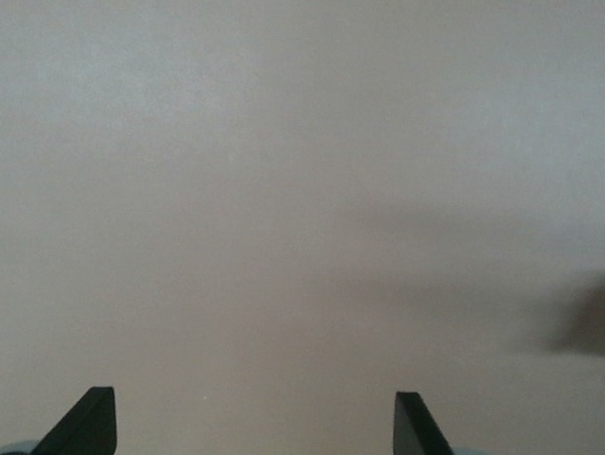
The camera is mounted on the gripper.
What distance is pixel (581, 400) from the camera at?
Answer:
66.1 centimeters.
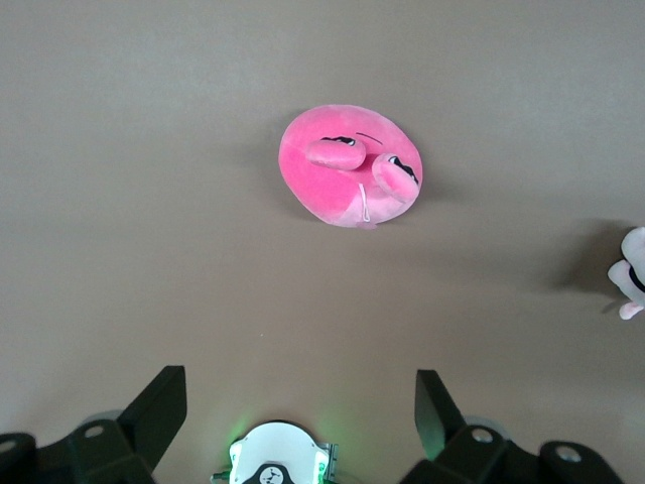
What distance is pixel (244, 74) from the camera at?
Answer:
53.8 centimeters.
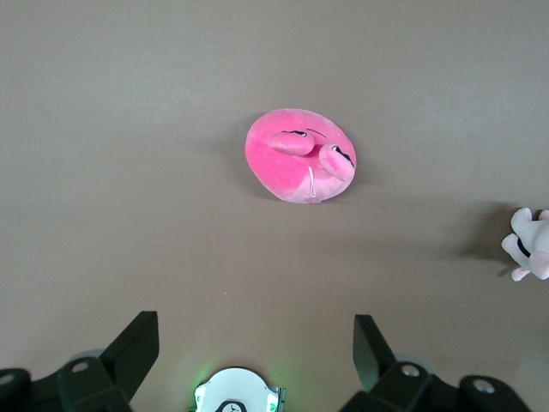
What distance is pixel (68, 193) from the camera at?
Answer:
64.3 centimeters.
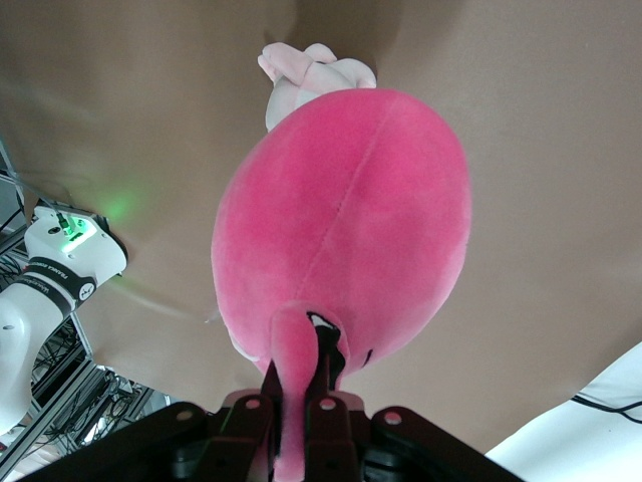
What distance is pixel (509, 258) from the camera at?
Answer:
58.7 centimeters.
